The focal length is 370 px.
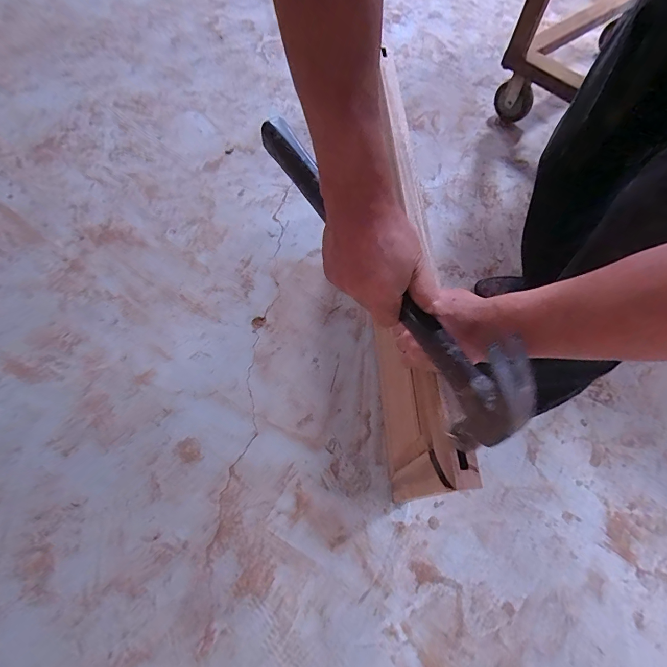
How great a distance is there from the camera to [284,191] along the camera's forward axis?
1.01 m

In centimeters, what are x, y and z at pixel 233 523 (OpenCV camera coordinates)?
(-17.6, 33.4, 64.6)

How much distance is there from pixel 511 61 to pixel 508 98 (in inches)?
4.53

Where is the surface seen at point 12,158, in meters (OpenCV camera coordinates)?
(-0.902, -0.493, 1.032)

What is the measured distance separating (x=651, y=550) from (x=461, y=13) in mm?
1812

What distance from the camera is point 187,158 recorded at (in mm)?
1076

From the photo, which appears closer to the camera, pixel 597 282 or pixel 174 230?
pixel 597 282

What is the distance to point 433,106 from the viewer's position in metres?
1.18

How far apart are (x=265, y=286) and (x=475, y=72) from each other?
106.0cm

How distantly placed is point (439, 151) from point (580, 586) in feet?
3.51

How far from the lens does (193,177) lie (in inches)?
41.01

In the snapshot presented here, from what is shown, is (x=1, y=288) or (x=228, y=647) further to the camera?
(x=1, y=288)

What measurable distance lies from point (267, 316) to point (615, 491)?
761 mm

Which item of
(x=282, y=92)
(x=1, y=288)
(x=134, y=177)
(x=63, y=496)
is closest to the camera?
(x=63, y=496)

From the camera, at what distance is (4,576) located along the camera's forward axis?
0.60m

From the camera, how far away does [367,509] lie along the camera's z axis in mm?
657

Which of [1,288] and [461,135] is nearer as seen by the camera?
[1,288]

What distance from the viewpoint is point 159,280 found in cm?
88.6

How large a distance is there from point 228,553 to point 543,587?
527 millimetres

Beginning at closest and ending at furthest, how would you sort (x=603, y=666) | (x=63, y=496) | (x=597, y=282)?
(x=597, y=282) < (x=603, y=666) < (x=63, y=496)

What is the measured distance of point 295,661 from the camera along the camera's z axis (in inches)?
22.02

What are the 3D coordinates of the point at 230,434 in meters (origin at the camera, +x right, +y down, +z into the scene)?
(-0.201, 0.197, 0.716)

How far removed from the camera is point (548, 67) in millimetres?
992
